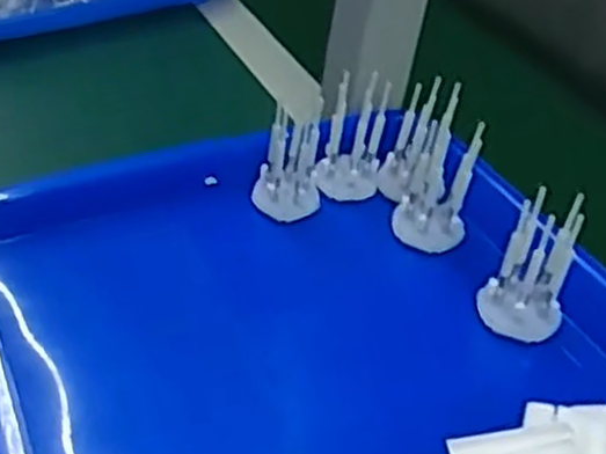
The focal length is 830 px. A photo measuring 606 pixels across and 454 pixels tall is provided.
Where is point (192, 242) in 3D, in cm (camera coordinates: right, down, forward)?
(-6.7, 0.9, 50.5)

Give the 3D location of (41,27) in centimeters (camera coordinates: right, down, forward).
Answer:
(-22.7, -17.5, 69.5)

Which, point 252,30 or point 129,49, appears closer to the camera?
point 129,49

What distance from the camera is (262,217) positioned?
50.9 centimetres

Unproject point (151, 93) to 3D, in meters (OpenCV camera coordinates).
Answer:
(-0.135, -0.120, 0.729)

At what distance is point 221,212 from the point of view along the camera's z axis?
0.507 m

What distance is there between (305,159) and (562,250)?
145mm

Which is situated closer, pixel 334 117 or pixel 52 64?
pixel 334 117

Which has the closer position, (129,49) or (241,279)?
(241,279)

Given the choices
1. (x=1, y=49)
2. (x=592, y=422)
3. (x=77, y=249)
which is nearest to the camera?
(x=592, y=422)

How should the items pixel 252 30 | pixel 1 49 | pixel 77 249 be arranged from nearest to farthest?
pixel 77 249, pixel 1 49, pixel 252 30

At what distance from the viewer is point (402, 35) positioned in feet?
1.837

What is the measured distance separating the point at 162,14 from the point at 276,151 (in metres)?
0.307

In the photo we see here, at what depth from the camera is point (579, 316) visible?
0.443 meters

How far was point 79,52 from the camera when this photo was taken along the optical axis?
70.2 centimetres

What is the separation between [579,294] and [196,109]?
39.2 centimetres

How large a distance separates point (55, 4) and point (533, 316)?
0.486 meters

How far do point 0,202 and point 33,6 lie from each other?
11.90 inches

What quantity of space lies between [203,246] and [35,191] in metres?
0.108

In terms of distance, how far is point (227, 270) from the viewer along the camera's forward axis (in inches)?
20.32

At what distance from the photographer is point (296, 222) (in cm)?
50.9

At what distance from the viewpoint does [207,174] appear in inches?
19.81

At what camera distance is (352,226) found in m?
0.508
